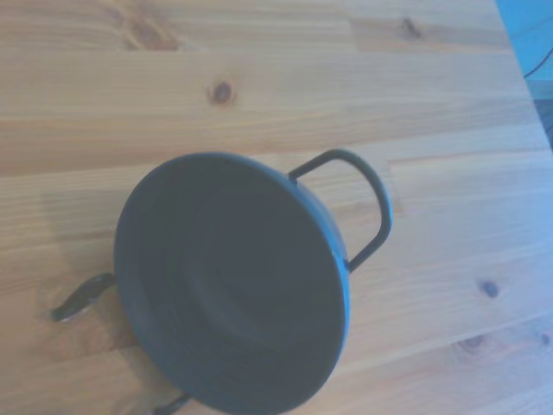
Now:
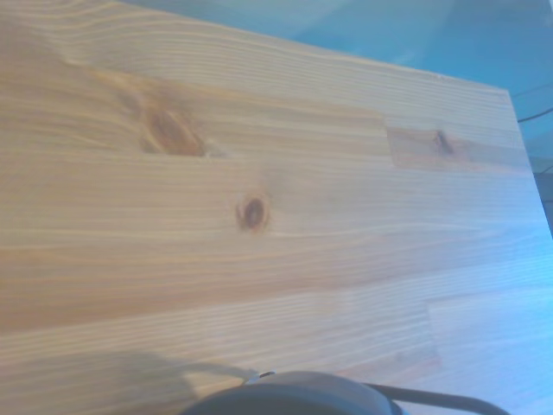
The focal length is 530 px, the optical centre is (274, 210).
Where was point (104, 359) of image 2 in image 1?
[106, 192]
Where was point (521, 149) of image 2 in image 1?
[499, 30]
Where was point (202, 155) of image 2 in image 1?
[176, 49]
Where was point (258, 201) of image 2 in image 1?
[226, 83]
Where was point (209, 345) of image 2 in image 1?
hidden
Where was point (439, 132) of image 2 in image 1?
[406, 19]
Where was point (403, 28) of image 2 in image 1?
out of view
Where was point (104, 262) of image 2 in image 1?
[101, 128]
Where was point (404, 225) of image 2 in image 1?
[367, 99]
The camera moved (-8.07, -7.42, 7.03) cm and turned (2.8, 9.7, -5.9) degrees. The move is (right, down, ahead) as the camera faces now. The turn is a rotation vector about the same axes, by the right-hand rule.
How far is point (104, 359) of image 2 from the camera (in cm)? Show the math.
Match in image 1: (106, 192)
Lens distortion: small
With the camera's turn undone = (106, 192) rotated by (-2.8, -9.7, 5.9) degrees = (3, 194)
Disparity in y = 194 - 359 = -165 px
Pixels from centre = 194 - 210 = -16 px
Depth = (focal length × move down - pixels from centre × move ahead) / disparity = (530 × (-7.42) - (-16) × 7.03) / (-165) = (-3932.6 - (-112.48)) / (-165) = -3820.12 / (-165) = 23.2 cm
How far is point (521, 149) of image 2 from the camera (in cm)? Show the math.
Match in image 1: (499, 30)
Lens distortion: small
With the camera's turn undone = (499, 30) rotated by (-2.8, -9.7, 5.9) degrees = (412, 85)
Disparity in x = 412 - 521 = -109 px
Pixels from centre = 412 - 274 = 138 px
Depth = (focal length × move right - pixels from centre × move ahead) / disparity = (530 × (-8.07) - 138 × 7.03) / (-109) = (-4277.1 - 970.14) / (-109) = -5247.24 / (-109) = 48.1 cm
